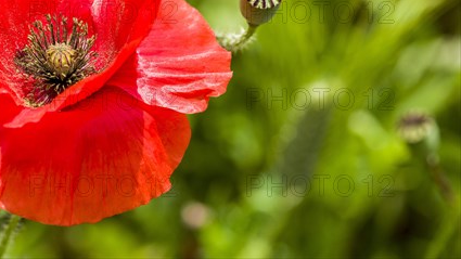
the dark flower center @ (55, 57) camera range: 28.4 centimeters
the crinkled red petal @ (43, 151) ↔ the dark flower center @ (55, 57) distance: 3.1 centimeters
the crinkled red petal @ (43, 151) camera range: 26.0 centimeters
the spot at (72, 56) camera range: 28.9 centimeters
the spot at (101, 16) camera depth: 28.8 centimeters
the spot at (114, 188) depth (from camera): 25.5 centimeters
